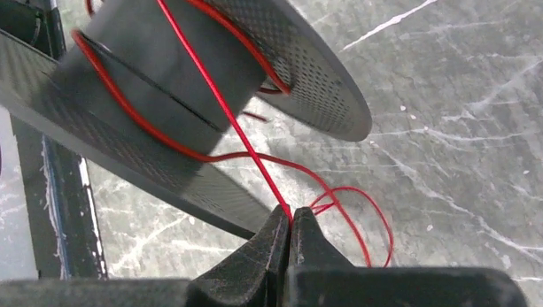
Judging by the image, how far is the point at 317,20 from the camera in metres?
0.340

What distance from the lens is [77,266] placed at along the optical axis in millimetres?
465

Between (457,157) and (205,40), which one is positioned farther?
(457,157)

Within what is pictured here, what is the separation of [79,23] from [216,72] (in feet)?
1.411

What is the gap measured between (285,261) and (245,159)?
26.4cm

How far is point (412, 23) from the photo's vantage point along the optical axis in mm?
296

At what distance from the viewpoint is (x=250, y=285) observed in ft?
0.236

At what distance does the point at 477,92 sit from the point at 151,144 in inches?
8.91

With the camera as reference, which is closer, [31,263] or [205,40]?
[205,40]

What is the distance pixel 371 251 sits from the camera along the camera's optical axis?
29.2 cm

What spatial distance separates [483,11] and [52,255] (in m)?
0.524

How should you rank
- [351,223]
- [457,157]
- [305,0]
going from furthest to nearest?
[305,0] → [351,223] → [457,157]

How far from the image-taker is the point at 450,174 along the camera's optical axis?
0.268 m

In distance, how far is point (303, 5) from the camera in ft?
1.144

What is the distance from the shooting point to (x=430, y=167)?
0.276 metres

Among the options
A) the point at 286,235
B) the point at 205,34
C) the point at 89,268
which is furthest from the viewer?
the point at 89,268

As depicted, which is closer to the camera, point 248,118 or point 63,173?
point 248,118

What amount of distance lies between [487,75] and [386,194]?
0.113m

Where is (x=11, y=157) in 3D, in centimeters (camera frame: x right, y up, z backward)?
(-35.3, -0.7, -55.8)

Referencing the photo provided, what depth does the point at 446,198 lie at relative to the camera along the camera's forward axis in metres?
0.268

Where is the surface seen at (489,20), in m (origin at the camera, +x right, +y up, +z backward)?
(0.158, 0.097, -0.266)

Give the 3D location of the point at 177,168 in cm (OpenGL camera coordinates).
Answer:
(-3.6, -0.6, -15.2)
